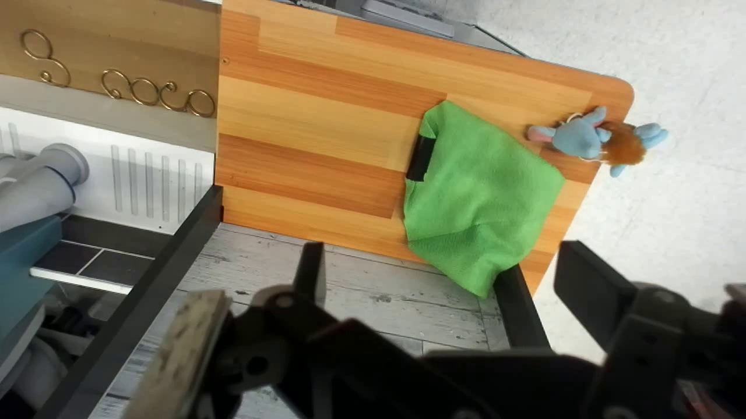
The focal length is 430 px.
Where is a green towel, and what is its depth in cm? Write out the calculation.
Position in the image: (478, 207)
Edges: (430, 263), (506, 133)
Span in pixels = sqrt((506 - 430)**2 + (263 - 133)**2) = 151 px
True span ~ 17.9 cm
Depth = focal length * true span / span in pixels = 430 * 17.9 / 151 = 51.0 cm
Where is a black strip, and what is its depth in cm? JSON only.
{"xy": [521, 322], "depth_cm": 45.6}
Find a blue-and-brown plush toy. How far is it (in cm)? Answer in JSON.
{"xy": [615, 143], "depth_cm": 44.1}
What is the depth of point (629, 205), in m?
1.211
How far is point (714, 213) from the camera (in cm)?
120.9
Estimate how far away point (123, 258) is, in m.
0.499
